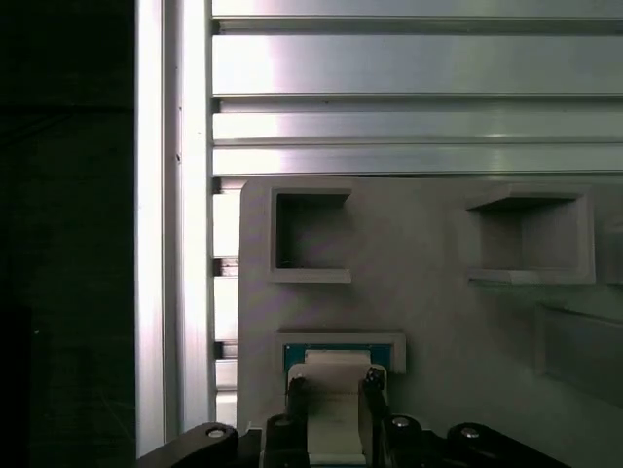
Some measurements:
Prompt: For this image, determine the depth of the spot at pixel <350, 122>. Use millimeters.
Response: The spot at pixel <350, 122> sits about 192 mm away.

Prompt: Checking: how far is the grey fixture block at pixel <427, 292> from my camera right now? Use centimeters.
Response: 18.3 cm from the camera.

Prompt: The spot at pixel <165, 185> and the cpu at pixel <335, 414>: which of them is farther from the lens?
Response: The spot at pixel <165, 185> is further.

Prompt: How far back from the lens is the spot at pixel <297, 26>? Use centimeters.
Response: Its depth is about 19.4 cm.

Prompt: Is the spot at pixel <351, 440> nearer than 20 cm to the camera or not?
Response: yes

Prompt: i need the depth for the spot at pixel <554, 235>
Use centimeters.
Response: The depth is 16.1 cm.

